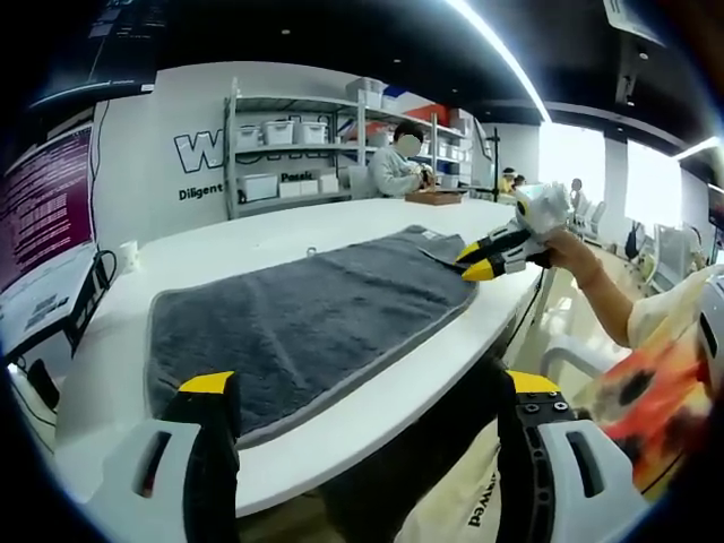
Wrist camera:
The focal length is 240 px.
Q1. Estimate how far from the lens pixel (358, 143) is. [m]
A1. 2.55 metres

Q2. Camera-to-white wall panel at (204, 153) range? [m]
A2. 1.93 metres

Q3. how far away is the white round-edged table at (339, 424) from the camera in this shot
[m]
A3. 0.17 metres

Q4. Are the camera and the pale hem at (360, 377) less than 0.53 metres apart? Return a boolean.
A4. true

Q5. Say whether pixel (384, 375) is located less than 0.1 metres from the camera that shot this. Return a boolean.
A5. false

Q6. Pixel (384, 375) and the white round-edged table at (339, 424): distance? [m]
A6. 0.07 metres

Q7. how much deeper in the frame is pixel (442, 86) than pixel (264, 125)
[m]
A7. 1.42 metres

